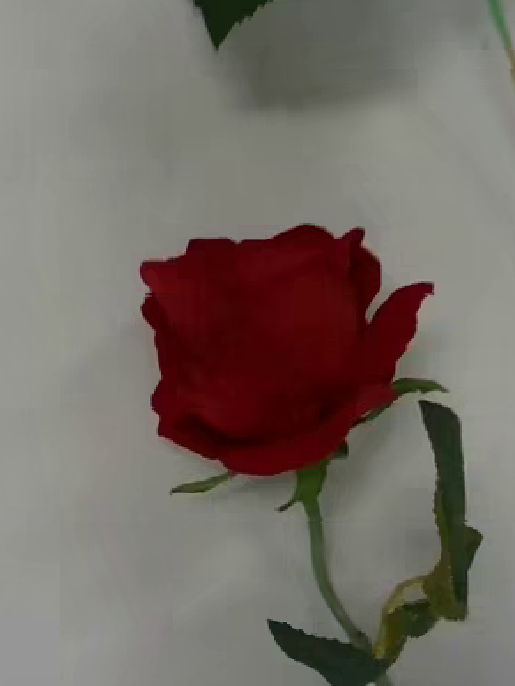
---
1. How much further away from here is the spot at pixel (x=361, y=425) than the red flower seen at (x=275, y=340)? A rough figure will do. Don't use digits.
Seven centimetres.
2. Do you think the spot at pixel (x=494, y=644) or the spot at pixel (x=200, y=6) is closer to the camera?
The spot at pixel (x=200, y=6).
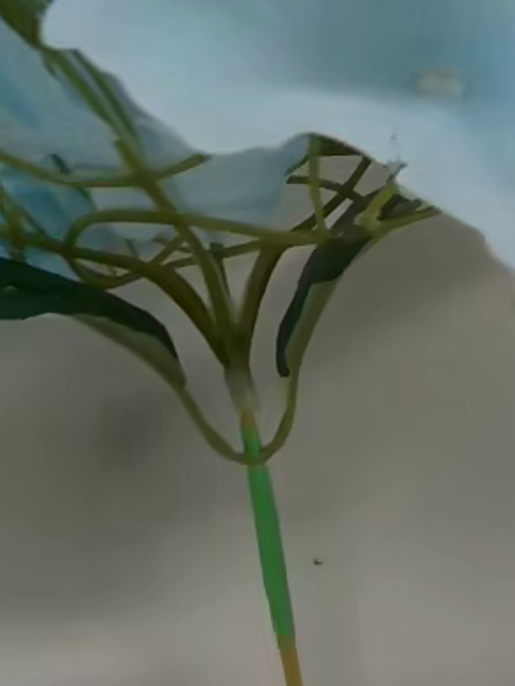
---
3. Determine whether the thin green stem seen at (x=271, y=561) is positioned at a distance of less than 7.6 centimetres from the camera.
No.
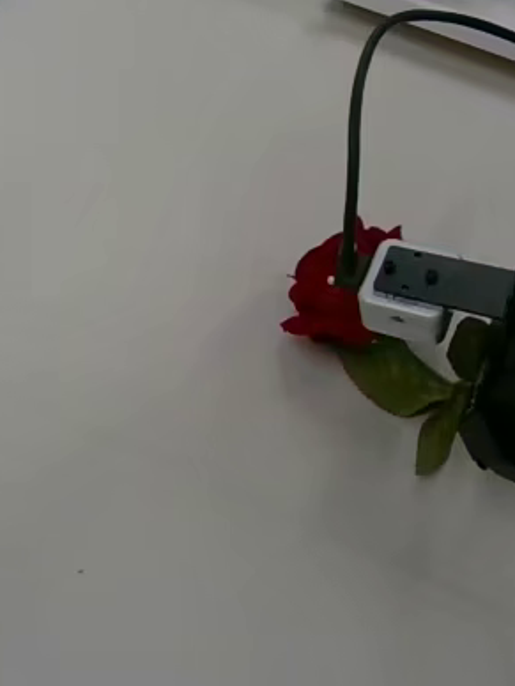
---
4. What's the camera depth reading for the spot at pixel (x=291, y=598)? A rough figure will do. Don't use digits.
Thirty-four centimetres.
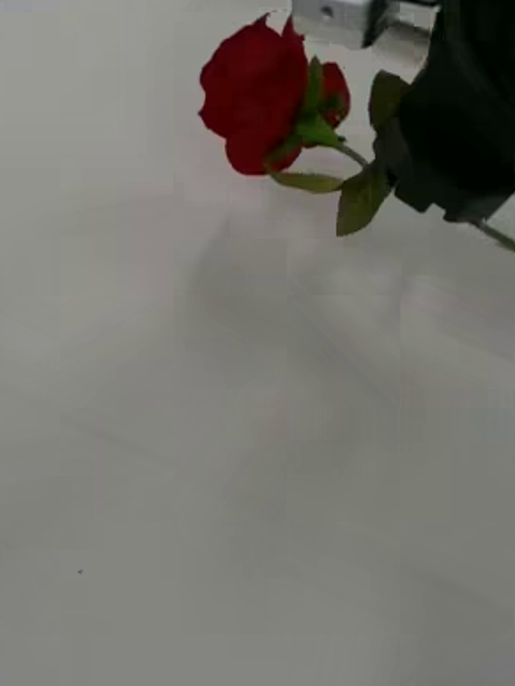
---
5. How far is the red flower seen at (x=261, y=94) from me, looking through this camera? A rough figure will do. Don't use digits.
Thirty-eight centimetres.
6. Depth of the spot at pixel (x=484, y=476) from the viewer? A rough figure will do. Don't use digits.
Thirty-nine centimetres.
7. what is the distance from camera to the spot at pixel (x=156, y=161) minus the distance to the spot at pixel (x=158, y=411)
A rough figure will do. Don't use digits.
Eleven centimetres.
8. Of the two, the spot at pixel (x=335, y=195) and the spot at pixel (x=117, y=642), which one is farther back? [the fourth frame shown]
The spot at pixel (x=335, y=195).
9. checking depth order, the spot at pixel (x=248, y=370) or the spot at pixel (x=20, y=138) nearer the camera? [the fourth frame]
The spot at pixel (x=248, y=370).
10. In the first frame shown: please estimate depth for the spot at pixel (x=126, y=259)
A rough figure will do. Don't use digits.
Twenty-four centimetres.
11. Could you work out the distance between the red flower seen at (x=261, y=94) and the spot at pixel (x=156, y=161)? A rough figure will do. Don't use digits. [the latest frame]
Fourteen centimetres.
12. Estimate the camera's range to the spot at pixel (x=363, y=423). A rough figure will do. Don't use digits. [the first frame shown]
Twenty-six centimetres.
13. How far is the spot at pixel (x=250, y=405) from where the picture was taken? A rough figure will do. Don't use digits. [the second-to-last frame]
Thirty-nine centimetres.
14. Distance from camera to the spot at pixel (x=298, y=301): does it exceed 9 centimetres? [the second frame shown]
Yes.
